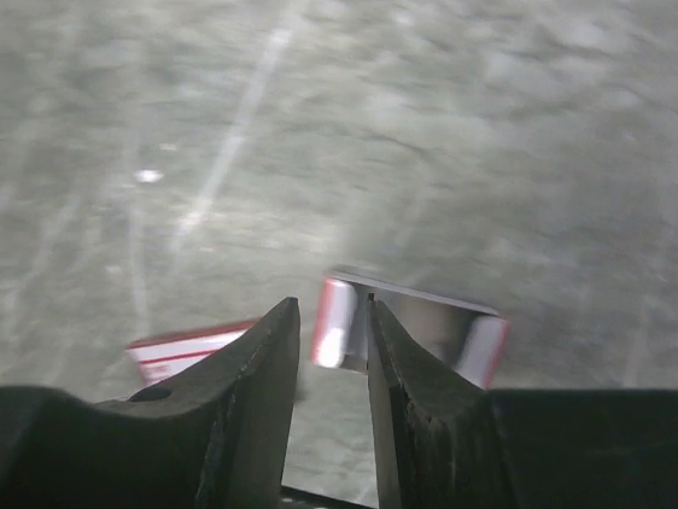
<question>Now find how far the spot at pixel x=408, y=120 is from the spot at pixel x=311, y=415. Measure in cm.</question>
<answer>~13.1 cm</answer>
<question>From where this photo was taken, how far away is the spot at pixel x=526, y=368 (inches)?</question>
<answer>Roughly 7.3 in.</answer>
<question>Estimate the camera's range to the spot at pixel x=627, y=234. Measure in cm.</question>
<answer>Maybe 16.7 cm.</answer>
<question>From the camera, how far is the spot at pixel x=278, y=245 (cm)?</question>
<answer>Approximately 19.3 cm.</answer>
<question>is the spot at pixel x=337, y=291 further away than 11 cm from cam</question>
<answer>Yes.</answer>
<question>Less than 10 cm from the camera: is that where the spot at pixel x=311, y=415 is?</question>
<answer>No.</answer>
